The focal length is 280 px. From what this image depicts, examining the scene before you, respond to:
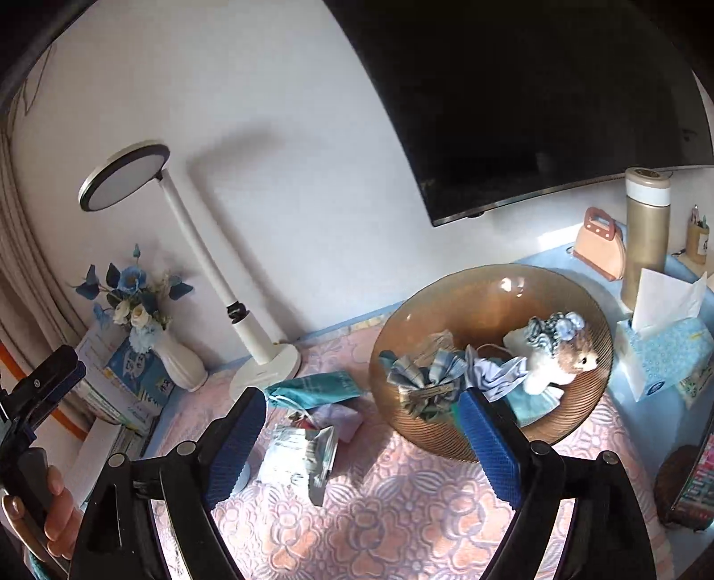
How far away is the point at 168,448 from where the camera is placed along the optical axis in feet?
1.399

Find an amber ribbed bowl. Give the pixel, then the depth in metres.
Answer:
(487,295), 0.359 metres

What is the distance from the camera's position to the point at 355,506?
24.7cm

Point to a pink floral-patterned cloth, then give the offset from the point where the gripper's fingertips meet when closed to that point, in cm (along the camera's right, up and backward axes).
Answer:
[402, 513], offset (4.1, -16.2, -9.3)

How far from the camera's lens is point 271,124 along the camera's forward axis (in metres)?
0.340

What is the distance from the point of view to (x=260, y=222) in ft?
1.439

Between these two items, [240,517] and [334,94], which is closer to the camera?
[240,517]

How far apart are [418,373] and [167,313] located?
1.896 feet

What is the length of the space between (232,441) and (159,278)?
596mm

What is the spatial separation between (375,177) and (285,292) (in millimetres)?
271

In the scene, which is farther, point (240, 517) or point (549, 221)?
point (549, 221)

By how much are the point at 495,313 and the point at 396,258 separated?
0.200 metres

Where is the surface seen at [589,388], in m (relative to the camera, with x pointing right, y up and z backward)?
(0.219, -0.069, -0.189)

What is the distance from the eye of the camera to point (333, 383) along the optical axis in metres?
0.365

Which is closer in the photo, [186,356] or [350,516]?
[350,516]

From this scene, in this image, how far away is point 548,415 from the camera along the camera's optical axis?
8.49 inches

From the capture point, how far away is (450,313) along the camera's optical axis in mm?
375

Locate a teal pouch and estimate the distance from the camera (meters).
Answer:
(313, 388), 0.343 meters

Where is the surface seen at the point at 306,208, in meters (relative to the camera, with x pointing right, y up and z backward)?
(-0.089, 0.179, -0.426)

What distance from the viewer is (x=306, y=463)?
257 mm
